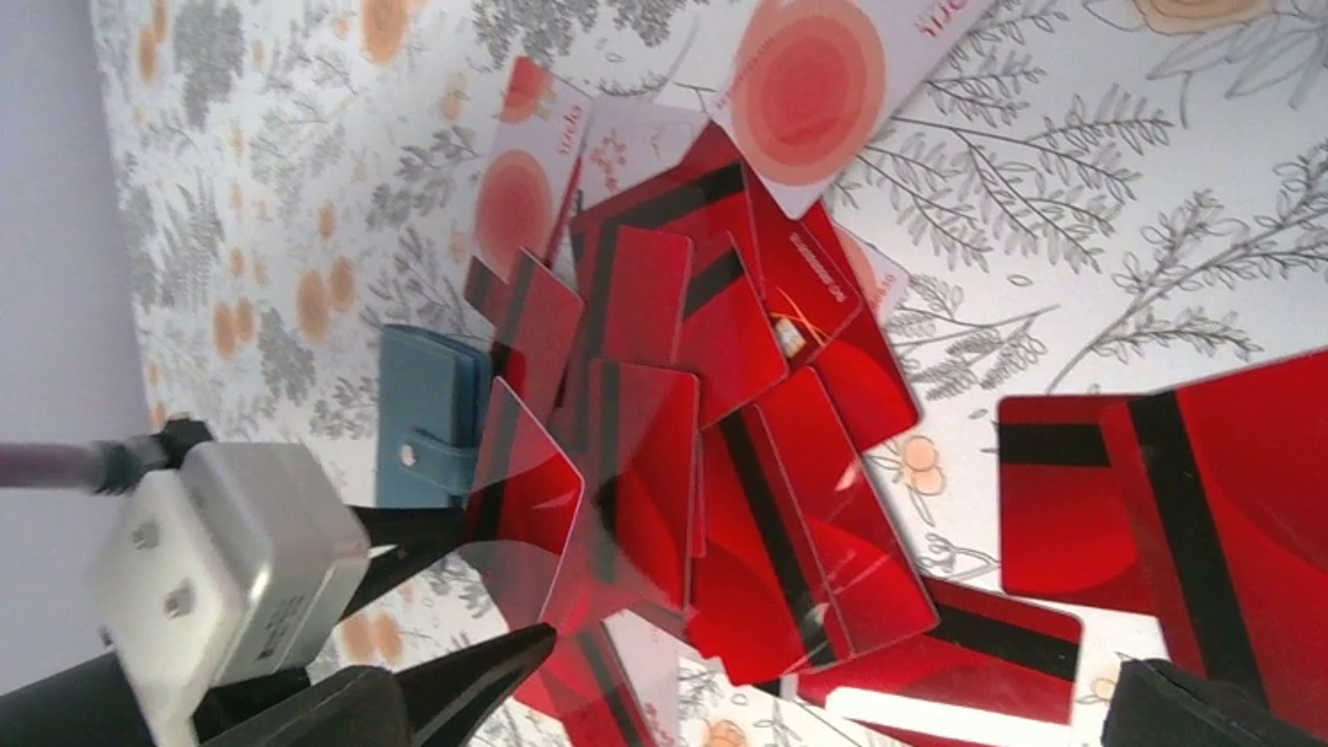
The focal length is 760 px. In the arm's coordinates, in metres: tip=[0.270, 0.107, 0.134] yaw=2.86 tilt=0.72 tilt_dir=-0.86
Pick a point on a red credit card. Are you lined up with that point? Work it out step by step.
Red credit card: pixel (1264, 478)
Spot straight below the gripper: (1066, 531)
Gap right in the picture ≈ 0.043 m
Gap up in the picture ≈ 0.017 m
Picture right, in the arm's axes = (cos(yaw), sin(yaw)) = (cos(2.86), sin(2.86)) = (-0.961, 0.278)
Picture up, in the arm's axes = (-sin(yaw), cos(yaw)) = (-0.278, -0.961)
Move = gap right × picture right + gap up × picture up = 0.043 × (-0.961, 0.278) + 0.017 × (-0.278, -0.961) = (-0.046, -0.004) m
Target = tip + move = (0.270, 0.107) + (-0.046, -0.004) = (0.224, 0.103) m
Length of the move = √((-0.046)² + (-0.004)²) = 0.046 m
Lined up (within 0.02 m)? 0.046 ≥ 0.02, so no
